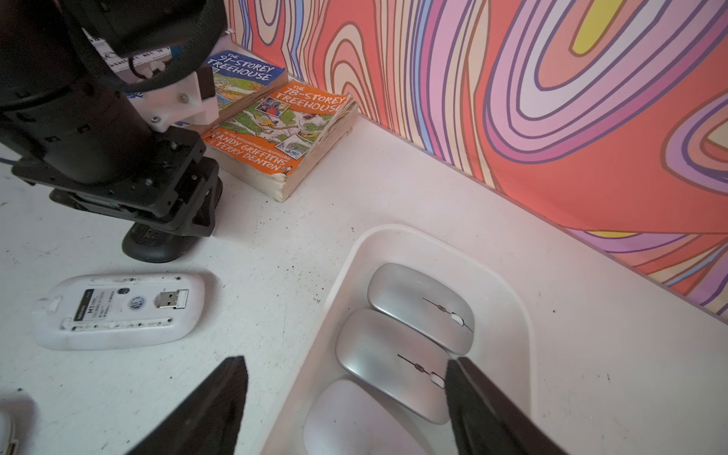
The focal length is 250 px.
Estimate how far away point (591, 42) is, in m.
0.292
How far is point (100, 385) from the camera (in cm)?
19.0
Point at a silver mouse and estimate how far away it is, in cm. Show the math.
Position in the image: (405, 294)
Opposite edges: (373, 275), (473, 333)
Span in the image = sqrt((473 - 373)^2 + (333 - 275)^2) = 116 px
Real span ≈ 11.6 cm
Depth = focal length * real span / span in the image = 250 * 11.6 / 116 = 25.0 cm
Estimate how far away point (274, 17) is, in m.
0.476
